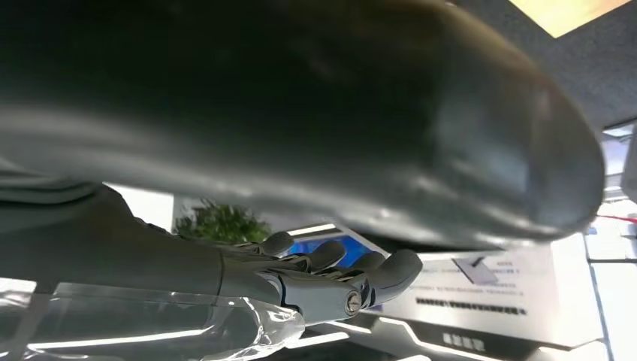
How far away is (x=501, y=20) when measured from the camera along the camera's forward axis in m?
1.541

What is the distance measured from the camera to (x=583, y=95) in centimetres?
214.6

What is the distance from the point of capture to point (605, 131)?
2.726 meters
